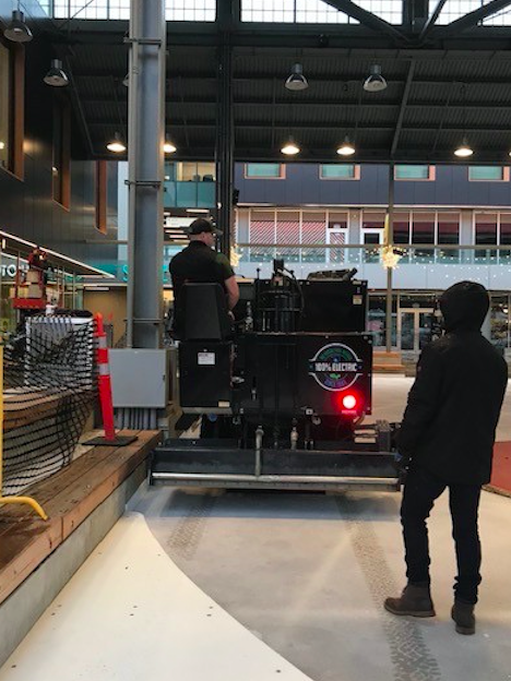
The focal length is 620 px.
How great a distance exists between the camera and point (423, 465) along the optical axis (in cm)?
287

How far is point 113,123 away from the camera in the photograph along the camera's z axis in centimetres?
1652

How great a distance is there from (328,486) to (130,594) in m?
1.76

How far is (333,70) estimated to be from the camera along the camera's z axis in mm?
14447

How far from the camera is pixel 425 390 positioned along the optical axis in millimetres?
2827

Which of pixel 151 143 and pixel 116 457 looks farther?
pixel 151 143

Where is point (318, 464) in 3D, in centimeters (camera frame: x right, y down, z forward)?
(46, 90, 447)

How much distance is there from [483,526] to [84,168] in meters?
17.7

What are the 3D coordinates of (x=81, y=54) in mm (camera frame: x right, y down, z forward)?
(-3972, -6538, 14219)

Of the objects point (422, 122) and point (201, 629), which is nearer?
point (201, 629)

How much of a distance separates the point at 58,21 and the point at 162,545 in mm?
13961

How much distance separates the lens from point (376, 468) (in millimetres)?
4474

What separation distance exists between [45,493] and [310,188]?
27119 millimetres

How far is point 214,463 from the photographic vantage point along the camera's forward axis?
14.9 ft

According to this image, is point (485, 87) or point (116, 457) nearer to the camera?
point (116, 457)

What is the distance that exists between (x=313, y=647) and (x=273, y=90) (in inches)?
572

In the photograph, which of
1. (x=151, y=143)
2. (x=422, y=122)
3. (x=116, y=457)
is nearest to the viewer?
(x=116, y=457)

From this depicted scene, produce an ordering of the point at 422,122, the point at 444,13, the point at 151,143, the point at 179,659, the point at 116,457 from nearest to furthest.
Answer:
the point at 179,659 → the point at 116,457 → the point at 151,143 → the point at 444,13 → the point at 422,122

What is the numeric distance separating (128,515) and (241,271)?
896 inches

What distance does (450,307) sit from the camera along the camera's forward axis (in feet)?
9.50

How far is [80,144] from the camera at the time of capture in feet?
58.0

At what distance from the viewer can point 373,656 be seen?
2554mm

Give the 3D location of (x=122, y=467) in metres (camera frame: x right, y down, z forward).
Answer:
(-0.93, 0.89, 4.33)
